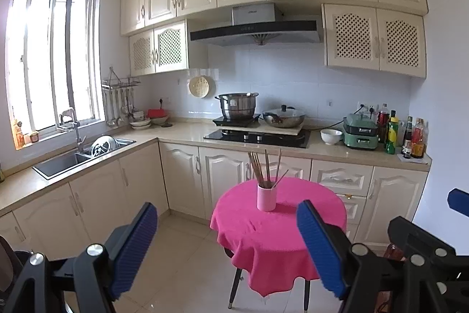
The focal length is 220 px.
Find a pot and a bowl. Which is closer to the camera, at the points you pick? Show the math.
Pot: at (237, 106), depth ≈ 161.3 cm
Bowl: at (331, 137), depth ≈ 134.9 cm
Comparison: 134.9 < 161.3
Answer: bowl
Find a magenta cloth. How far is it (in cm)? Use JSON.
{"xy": [265, 241], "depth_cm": 71.1}
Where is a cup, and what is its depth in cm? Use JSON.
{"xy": [267, 195], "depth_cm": 86.8}
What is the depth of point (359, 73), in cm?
145.0
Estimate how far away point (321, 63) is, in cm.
156.8
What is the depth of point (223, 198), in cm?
101.0
